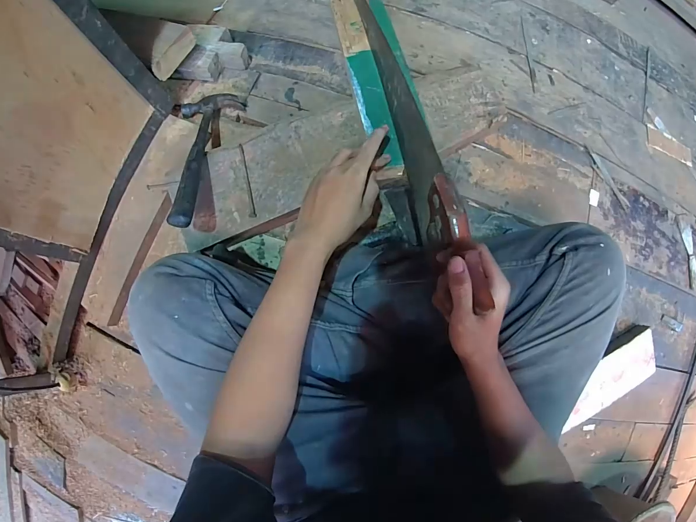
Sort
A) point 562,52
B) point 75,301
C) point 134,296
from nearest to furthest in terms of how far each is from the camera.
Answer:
point 134,296 < point 75,301 < point 562,52

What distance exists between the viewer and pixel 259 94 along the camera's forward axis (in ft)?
1.996

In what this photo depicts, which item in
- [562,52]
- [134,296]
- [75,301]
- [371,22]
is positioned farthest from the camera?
[562,52]

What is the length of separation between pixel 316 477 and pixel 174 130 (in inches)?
23.28

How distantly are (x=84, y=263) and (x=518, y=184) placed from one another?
2.627ft

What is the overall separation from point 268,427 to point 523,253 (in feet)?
1.147

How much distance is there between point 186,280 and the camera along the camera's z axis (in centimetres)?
36.0

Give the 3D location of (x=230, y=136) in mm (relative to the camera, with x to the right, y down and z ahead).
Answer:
(-215, -223, 599)

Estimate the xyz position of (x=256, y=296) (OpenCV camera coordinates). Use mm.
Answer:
(-106, 41, 406)

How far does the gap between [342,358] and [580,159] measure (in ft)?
1.996

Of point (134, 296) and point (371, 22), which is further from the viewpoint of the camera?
point (371, 22)

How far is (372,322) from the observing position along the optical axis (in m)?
0.488

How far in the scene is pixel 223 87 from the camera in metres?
0.615

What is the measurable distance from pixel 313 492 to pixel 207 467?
151 mm

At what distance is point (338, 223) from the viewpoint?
394 mm

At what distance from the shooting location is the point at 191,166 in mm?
466

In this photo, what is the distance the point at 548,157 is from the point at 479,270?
1.455ft

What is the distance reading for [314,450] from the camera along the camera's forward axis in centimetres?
36.1

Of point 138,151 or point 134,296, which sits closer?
point 134,296

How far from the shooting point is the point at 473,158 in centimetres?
60.9

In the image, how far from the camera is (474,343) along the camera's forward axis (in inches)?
12.89

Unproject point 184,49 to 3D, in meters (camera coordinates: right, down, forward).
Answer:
(-0.284, -0.357, 0.491)
